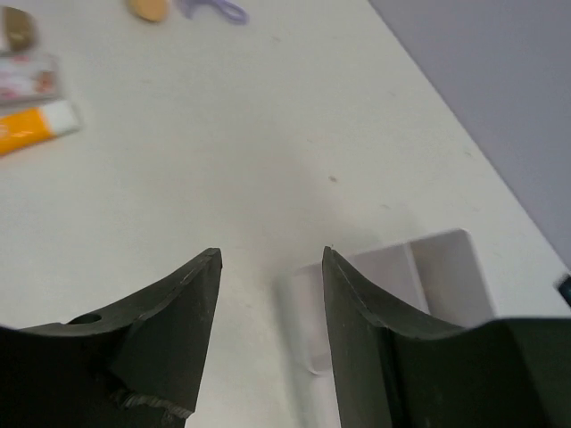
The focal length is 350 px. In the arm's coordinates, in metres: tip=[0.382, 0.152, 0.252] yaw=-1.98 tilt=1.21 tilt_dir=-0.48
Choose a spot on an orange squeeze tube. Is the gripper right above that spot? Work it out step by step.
Orange squeeze tube: at (24, 128)
Going straight down, the gripper lands at: (236, 302)
Gap right in the picture ≈ -0.232 m
Gap up in the picture ≈ 0.170 m
Picture right, in the arm's axes = (cos(yaw), sin(yaw)) = (cos(-1.98), sin(-1.98)) = (-0.398, -0.917)
Picture up, in the arm's axes = (-sin(yaw), cos(yaw)) = (0.917, -0.398)
Move = gap right * picture right + gap up * picture up = -0.232 * (-0.398, -0.917) + 0.170 * (0.917, -0.398) = (0.248, 0.145) m
Target = tip + move = (0.382, 0.152) + (0.248, 0.145) = (0.630, 0.297) m
Distance to move = sqrt(0.248^2 + 0.145^2) = 0.287 m
Lined up (within 0.02 m)? 0.287 >= 0.02, so no
